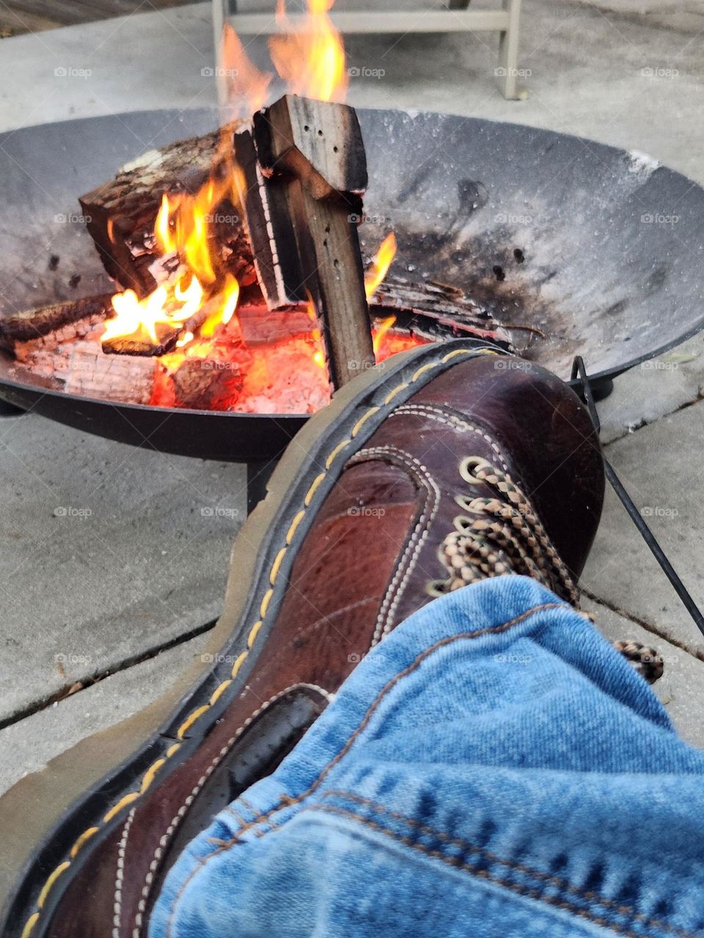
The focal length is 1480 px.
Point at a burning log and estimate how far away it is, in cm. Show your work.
Pixel: (311, 218)
Opposite edges: (285, 94), (342, 385)
Apparent size = √((342 - 285)² + (385 - 94)²) = 297 px
Physical size ≈ 30.4 cm
Distance = focal length × physical size / apparent size = 1480 × 30.4 / 297 = 151.5 cm
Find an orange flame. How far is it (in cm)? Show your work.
Pixel: (375, 283)
Opposite edges: (376, 357), (387, 234)
Apparent size = √((387 - 376)² + (357 - 234)²) = 123 px
Physical size ≈ 14.7 cm
Distance = focal length × physical size / apparent size = 1480 × 14.7 / 123 = 176.9 cm
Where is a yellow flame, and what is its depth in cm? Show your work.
Pixel: (152, 311)
Opposite edges: (105, 325), (202, 294)
Apparent size = √((202 - 105)² + (325 - 294)²) = 102 px
Physical size ≈ 11.0 cm
Distance = focal length × physical size / apparent size = 1480 × 11.0 / 102 = 159.6 cm
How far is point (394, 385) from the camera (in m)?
1.36
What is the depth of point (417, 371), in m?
1.38
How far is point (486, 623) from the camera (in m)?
1.05
